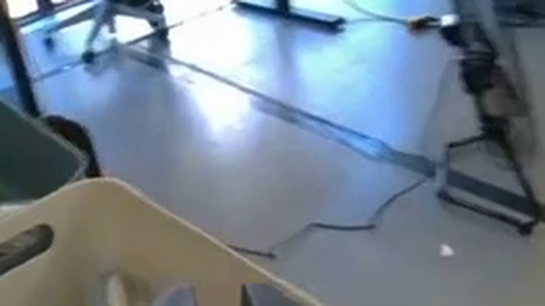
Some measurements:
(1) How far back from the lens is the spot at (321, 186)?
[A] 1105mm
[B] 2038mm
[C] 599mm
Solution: [B]
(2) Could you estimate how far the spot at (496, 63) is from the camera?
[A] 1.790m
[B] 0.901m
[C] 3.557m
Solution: [A]
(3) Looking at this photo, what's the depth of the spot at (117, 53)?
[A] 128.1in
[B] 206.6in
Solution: [A]
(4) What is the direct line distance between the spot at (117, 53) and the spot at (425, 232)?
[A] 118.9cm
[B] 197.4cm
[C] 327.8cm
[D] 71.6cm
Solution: [B]
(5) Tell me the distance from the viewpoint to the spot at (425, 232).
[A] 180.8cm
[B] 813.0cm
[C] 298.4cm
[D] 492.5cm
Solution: [A]
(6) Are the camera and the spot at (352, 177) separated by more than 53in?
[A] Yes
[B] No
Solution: [A]
